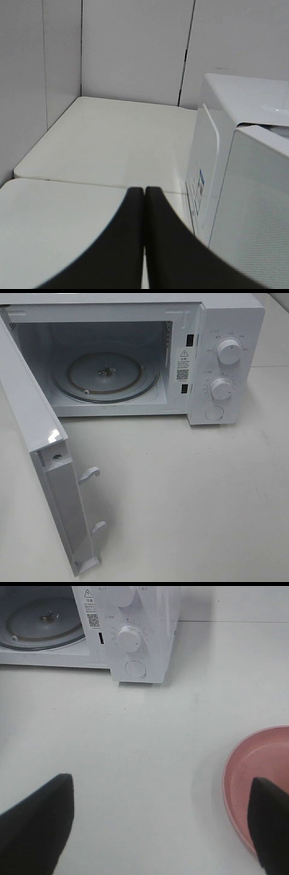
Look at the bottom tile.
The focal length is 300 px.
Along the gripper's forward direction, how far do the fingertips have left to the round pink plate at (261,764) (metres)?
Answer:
0.257 metres
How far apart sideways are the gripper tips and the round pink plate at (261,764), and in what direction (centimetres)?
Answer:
13.6 centimetres right
